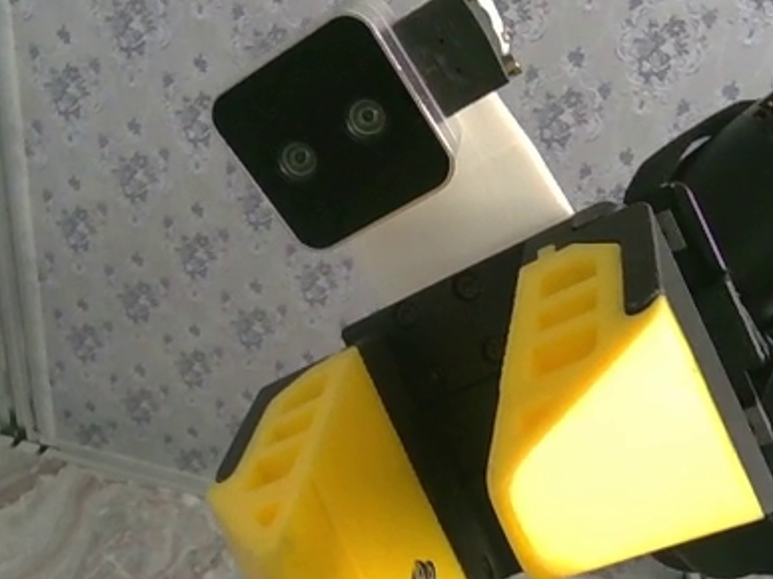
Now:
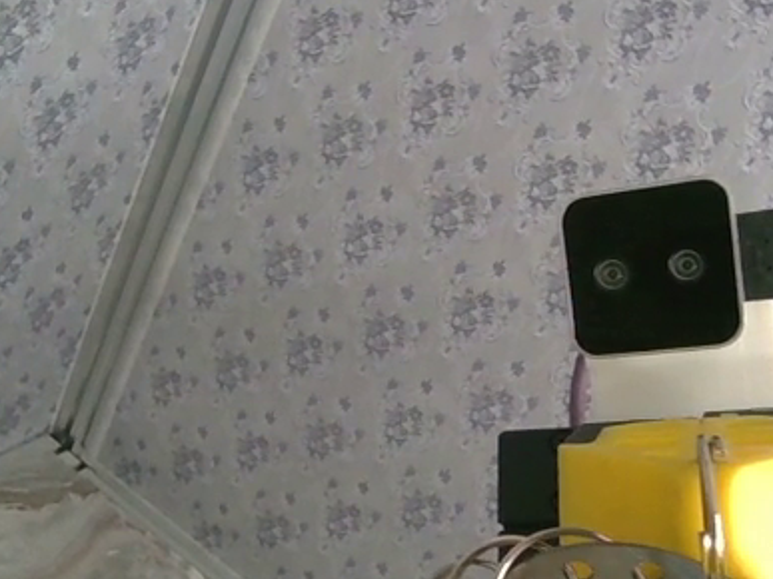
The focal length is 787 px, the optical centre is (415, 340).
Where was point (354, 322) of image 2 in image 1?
[229, 205]
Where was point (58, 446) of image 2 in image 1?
[13, 439]
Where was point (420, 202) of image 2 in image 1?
[236, 58]
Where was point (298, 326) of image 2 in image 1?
[179, 232]
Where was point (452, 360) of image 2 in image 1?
hidden
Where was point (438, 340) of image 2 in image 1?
hidden
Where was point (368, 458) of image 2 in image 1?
[300, 328]
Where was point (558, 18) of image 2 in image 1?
out of view
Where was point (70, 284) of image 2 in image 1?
out of view
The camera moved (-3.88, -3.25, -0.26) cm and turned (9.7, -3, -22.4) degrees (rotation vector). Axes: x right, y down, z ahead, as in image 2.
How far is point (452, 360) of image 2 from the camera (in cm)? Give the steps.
Match in image 1: hidden, so can't triangulate
Depth ≈ 69.1 cm
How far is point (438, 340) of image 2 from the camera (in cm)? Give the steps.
Match in image 1: hidden, so can't triangulate
Depth ≈ 69.0 cm
